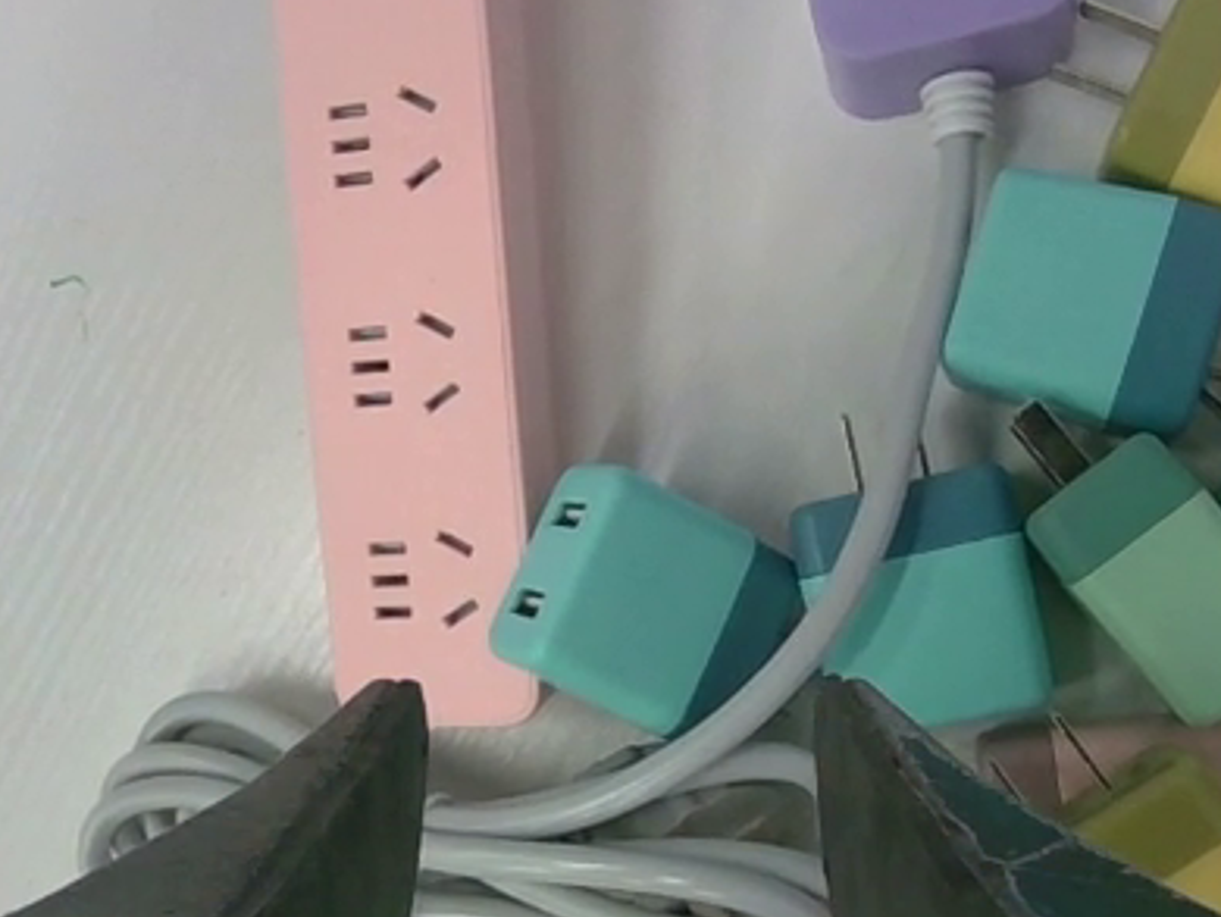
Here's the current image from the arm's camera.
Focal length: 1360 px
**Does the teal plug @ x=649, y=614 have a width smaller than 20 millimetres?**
no

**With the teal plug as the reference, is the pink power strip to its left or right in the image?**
left

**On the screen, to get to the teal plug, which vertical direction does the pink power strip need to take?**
down

